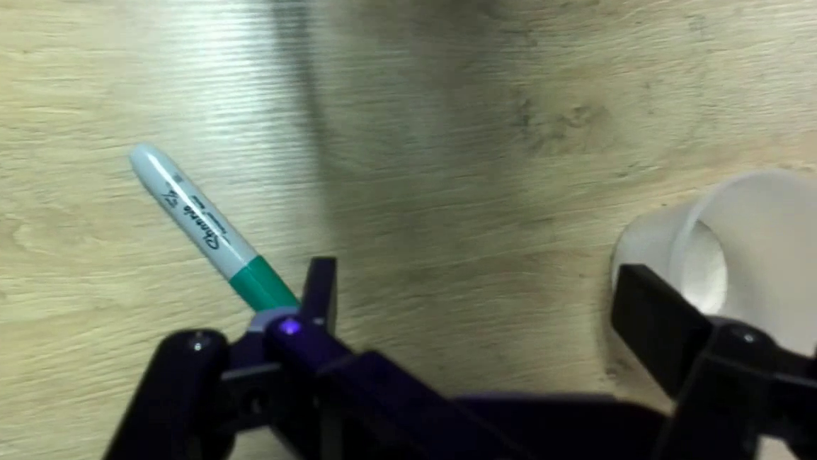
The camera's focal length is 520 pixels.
how far away is the marker from the camera in this shot
Approximately 294 mm.
What's the real length of the marker, longest dimension?
around 121 mm
How wide is the marker from the gripper's point of view?
My estimate is 22 mm.
